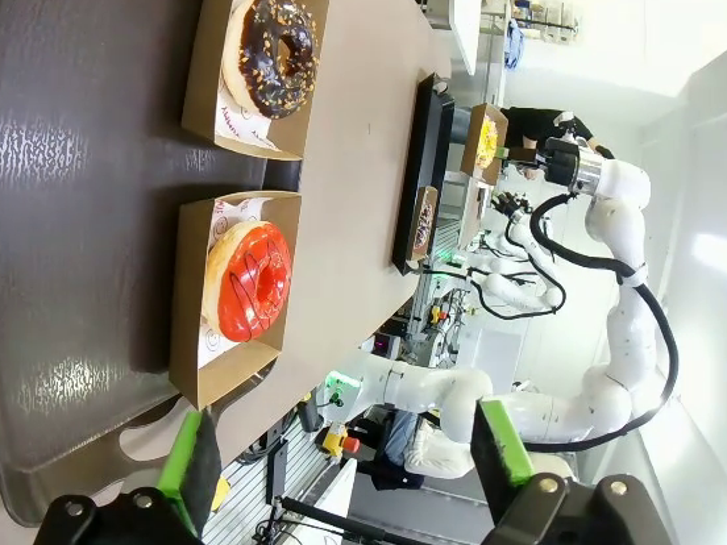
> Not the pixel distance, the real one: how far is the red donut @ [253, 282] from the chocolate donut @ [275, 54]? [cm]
15.9
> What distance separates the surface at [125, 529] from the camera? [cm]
8.0
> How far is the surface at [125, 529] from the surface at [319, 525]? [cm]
122.9
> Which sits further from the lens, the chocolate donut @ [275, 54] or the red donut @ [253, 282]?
red donut
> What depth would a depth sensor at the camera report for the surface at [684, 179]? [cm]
321.3
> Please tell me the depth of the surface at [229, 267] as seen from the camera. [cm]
30.8
